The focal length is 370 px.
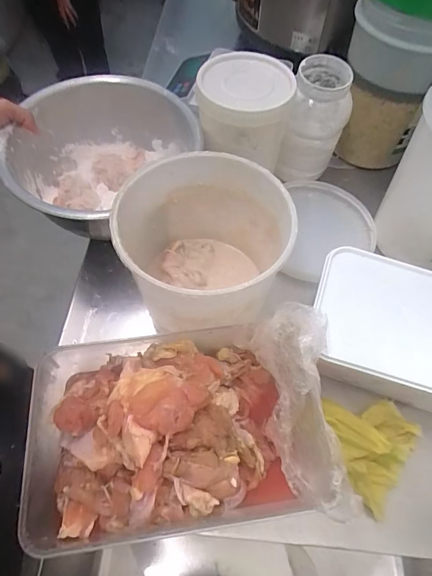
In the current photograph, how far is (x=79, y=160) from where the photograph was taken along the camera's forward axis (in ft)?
1.860

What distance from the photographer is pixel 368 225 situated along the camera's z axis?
1.827 ft

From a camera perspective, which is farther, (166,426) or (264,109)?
(264,109)

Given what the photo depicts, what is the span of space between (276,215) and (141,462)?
0.886 ft

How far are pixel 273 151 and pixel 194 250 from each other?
0.165 meters

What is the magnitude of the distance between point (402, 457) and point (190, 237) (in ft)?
1.133

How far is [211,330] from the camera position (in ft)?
1.236

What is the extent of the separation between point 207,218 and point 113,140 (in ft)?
0.789

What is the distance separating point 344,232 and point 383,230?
0.056 meters

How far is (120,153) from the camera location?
58.1cm

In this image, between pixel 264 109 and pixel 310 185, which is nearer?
pixel 264 109

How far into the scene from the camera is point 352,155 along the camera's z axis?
0.597 meters

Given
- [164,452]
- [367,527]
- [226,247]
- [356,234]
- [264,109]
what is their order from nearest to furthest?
[164,452] → [367,527] → [264,109] → [226,247] → [356,234]

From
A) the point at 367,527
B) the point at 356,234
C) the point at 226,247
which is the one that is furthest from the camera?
the point at 356,234

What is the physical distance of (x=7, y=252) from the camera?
58.67 inches

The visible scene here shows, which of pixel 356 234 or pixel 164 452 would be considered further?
pixel 356 234

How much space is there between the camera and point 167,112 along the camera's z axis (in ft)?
1.737

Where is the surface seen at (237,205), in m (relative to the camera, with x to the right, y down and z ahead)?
(0.026, -0.096, 0.436)

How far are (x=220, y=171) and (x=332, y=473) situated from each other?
31.0 cm

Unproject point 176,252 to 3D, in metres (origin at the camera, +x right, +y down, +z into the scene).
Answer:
(-0.050, -0.045, 0.469)

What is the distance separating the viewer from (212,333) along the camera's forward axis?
0.381 m

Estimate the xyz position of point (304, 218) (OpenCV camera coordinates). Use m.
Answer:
(0.132, -0.104, 0.555)

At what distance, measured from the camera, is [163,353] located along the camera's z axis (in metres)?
0.370
